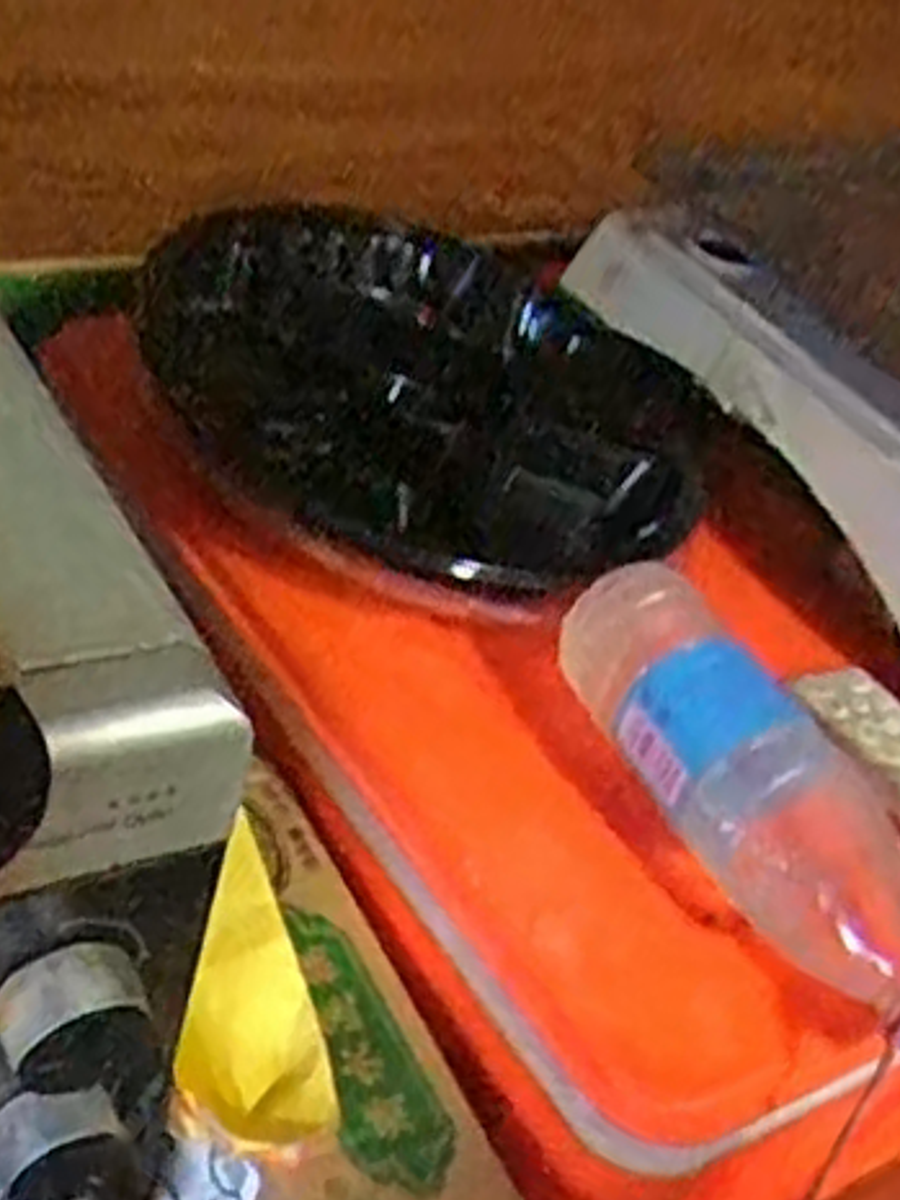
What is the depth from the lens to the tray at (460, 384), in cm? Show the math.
Edge pixels: (139, 275), (693, 530)
Actual span across the line of sight ≈ 30.8 cm
Span in pixels = √((693 − 139)² + (530 − 275)²) = 610 px
Focal length ≈ 1440 px
Distance from the camera = focal length × actual span ÷ span in pixels = 1440 × 30.8 ÷ 610 = 72.7 cm
